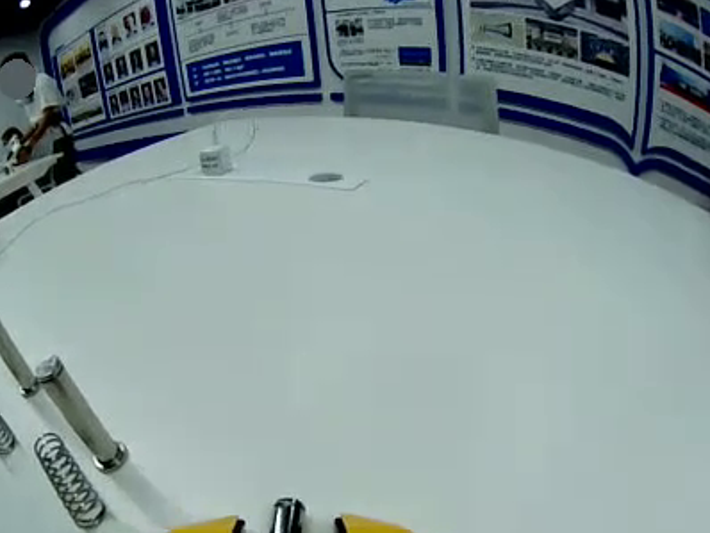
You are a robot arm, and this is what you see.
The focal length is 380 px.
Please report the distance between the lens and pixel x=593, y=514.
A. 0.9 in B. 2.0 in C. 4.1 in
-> C
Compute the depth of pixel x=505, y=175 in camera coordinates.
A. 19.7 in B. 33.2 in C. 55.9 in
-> A
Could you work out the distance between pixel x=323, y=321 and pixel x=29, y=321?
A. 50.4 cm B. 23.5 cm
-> B
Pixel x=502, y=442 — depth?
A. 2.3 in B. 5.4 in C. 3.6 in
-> B
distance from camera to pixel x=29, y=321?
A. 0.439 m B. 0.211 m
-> B
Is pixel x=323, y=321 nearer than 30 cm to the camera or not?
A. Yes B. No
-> A
